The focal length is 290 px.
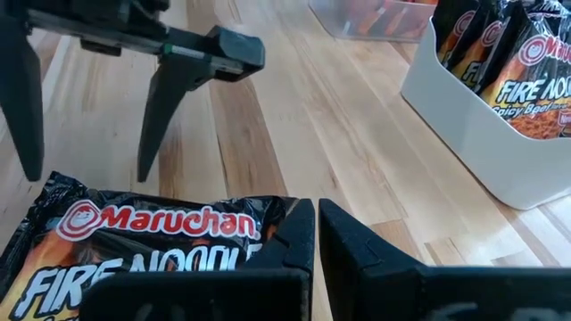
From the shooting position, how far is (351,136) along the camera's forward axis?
271 millimetres

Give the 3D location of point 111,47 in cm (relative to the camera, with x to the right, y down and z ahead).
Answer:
(-10.4, -6.6, 16.6)

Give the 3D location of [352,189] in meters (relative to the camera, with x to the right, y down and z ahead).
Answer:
(0.049, 0.022, 0.229)

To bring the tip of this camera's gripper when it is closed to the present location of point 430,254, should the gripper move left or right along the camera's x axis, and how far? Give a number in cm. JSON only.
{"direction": "right", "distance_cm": 8.8}

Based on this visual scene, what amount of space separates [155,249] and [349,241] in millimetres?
105

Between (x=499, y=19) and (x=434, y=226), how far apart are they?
0.598ft

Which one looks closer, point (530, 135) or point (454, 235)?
point (454, 235)

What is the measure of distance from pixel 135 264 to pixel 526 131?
32.9 cm

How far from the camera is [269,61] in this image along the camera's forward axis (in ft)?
1.07

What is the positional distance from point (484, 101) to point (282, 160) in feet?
0.61

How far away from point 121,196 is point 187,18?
0.920ft

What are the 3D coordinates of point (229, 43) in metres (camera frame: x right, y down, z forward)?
(-0.036, -0.069, 0.169)

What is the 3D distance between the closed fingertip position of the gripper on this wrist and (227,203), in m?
0.07

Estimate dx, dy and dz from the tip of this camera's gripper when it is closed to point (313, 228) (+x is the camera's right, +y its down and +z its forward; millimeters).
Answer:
(-4, 0, -29)

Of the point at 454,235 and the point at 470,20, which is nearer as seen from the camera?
the point at 454,235

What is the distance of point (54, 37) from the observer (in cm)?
27.8

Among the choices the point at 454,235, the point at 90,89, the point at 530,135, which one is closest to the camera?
the point at 454,235

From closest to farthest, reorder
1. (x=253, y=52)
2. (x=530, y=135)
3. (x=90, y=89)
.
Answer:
(x=253, y=52) < (x=90, y=89) < (x=530, y=135)

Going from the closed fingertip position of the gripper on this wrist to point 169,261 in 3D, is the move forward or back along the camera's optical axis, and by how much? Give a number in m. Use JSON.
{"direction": "forward", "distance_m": 0.025}

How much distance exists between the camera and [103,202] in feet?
0.50

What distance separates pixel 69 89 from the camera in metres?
0.24

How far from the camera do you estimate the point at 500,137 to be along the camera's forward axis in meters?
0.24

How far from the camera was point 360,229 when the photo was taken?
7.9 centimetres

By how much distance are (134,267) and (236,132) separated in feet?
0.45

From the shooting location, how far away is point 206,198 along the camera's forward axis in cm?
19.8

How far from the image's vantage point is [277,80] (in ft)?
1.00
